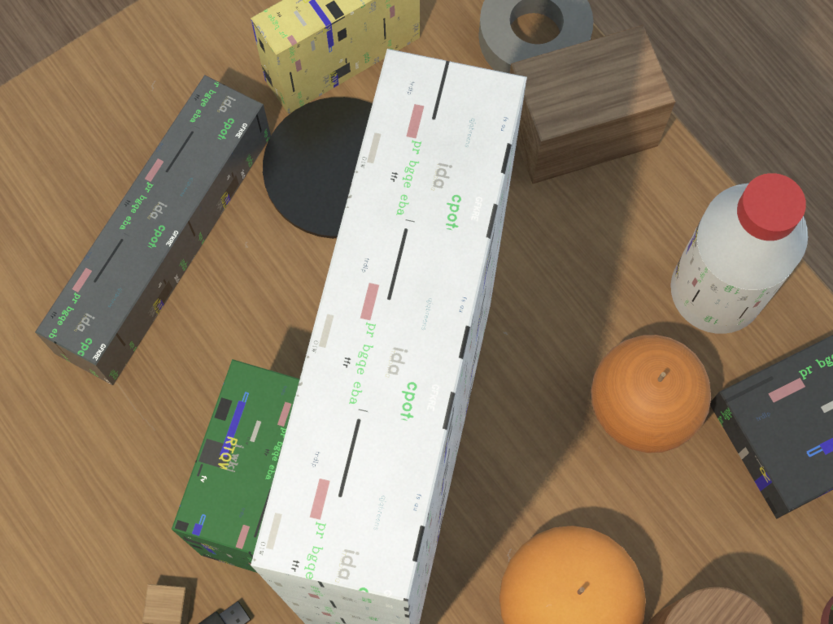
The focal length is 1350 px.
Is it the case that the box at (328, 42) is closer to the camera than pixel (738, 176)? Yes.
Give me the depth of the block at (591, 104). Looks like 73.6 centimeters.
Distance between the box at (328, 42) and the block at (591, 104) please Best guess: 15.1 centimeters.
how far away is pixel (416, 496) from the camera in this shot Close to 45.2 centimeters.
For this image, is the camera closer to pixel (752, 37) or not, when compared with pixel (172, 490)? No.
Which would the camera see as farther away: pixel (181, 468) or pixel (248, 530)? Pixel (181, 468), I'd say.
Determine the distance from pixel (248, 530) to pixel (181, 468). Roughly 11.6 centimeters.
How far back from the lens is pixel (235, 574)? Pixel (235, 574) sits about 71.7 centimeters away.
